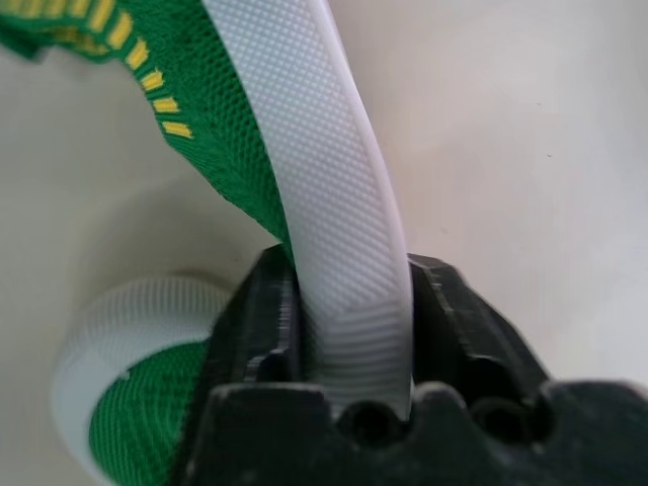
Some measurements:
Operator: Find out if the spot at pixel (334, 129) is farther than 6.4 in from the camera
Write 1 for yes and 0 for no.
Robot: 0
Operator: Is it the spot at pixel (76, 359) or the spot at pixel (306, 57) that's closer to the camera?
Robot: the spot at pixel (306, 57)
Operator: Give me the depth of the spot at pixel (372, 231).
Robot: 2.7 in
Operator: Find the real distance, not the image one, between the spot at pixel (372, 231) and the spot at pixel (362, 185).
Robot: 0.3 in
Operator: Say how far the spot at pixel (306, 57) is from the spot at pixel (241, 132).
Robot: 0.8 in
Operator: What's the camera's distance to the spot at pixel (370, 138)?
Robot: 2.8 in
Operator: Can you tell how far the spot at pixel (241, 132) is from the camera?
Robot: 3.1 in
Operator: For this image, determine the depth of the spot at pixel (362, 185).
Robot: 2.7 in
